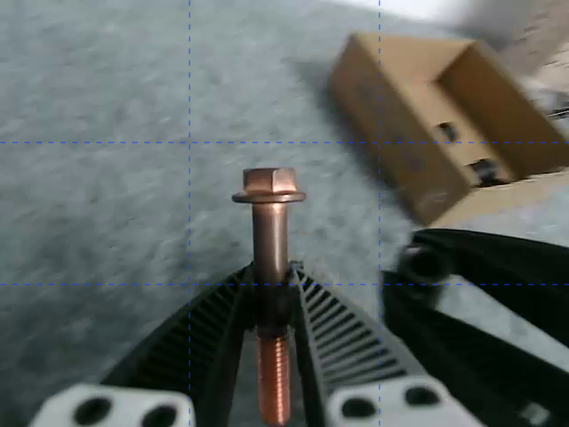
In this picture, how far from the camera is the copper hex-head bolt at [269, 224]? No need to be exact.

Roughly 11 centimeters.

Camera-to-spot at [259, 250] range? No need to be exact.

11 centimeters.

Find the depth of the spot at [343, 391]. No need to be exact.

8 centimeters.

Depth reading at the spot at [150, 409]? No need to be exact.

7 centimeters from the camera.

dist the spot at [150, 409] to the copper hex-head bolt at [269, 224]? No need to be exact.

Estimated: 5 centimeters.

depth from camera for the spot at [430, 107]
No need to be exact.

Estimated at 38 centimeters.

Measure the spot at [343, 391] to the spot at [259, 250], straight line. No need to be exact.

It comes to 5 centimeters.

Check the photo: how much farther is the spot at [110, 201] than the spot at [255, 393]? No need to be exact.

Approximately 3 centimeters.

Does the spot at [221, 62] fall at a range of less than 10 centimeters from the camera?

No.

